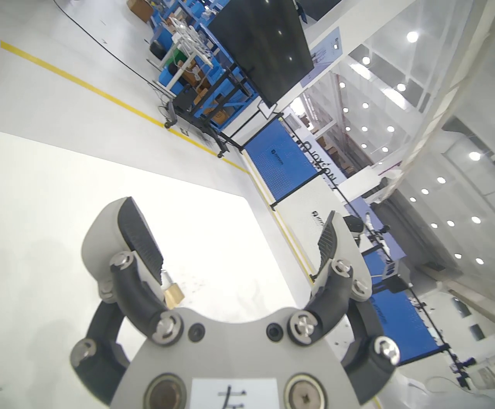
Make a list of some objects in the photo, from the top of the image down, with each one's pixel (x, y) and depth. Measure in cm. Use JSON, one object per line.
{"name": "cardboard box", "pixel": [168, 22], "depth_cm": 314.1}
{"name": "large black tv screen", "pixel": [266, 39], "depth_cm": 165.4}
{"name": "cardboard box", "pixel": [189, 76], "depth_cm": 258.2}
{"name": "blue plastic bin", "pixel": [164, 78], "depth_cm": 266.8}
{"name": "black tv stand", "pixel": [183, 105], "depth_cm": 225.2}
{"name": "cardboard box", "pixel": [221, 116], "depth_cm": 327.2}
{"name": "blue partition panel", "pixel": [281, 163], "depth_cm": 360.8}
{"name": "white partition panel", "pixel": [306, 211], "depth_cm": 320.8}
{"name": "brass padlock", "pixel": [173, 295], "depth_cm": 34.2}
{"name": "blue partition panel", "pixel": [400, 321], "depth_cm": 230.1}

